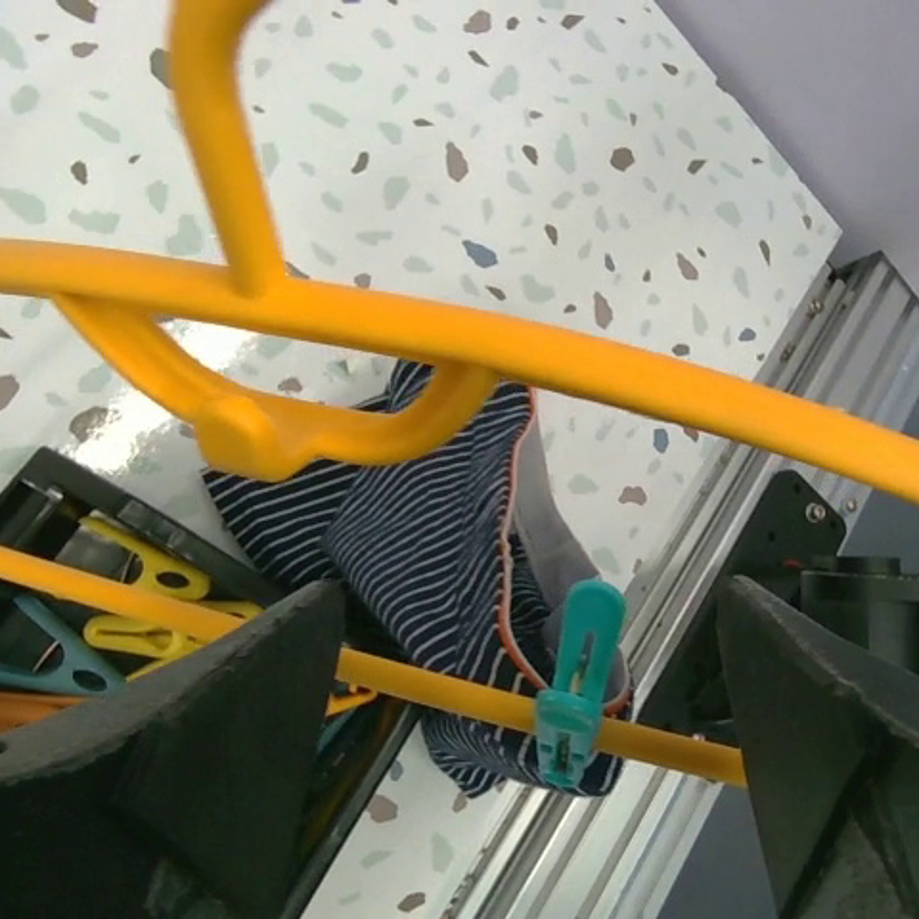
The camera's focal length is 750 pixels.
Input: If someone dragged the blue clip at (567, 709) to the teal clip at (83, 674), would that drag bring the object closer to the camera or farther from it?
Output: Farther.
Input: Does the gripper have to shift right to be in line with the teal clip at (83, 674), which stays put? Write 1 for yes and 0 for no.
Output: 0
Input: In the wrist camera image, does the blue clip at (567, 709) need to be moved right or left to be at the teal clip at (83, 674)?
Output: Left.
